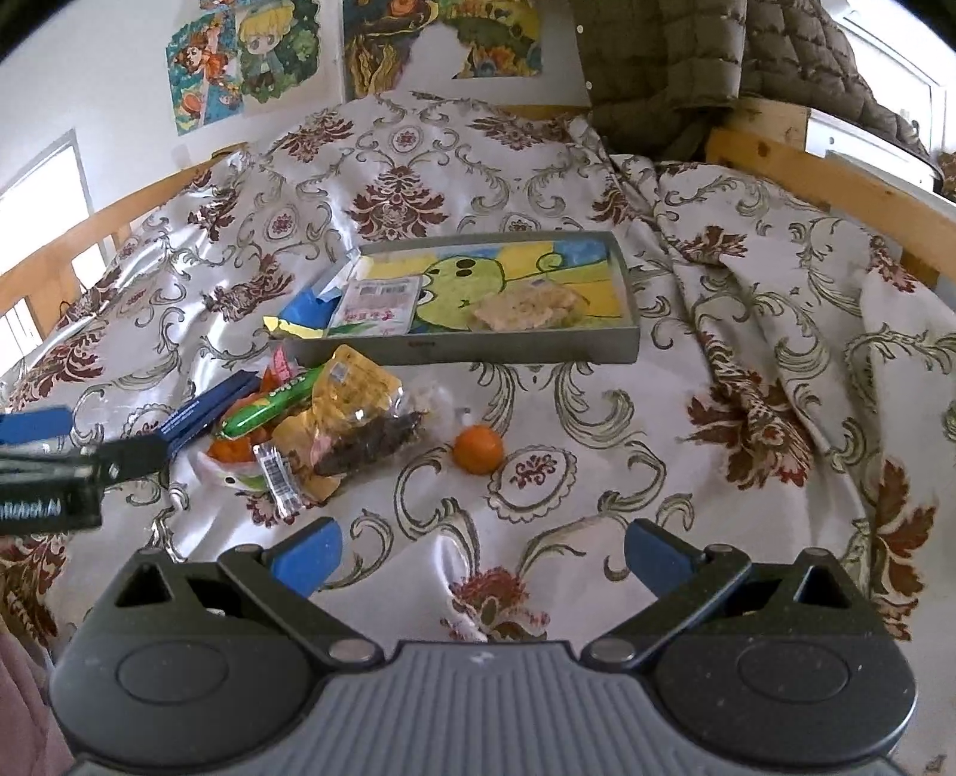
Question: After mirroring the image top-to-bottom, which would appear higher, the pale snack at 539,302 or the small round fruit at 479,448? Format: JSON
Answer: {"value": "the small round fruit"}

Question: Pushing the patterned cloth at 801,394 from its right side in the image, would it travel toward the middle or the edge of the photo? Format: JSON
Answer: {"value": "the middle"}

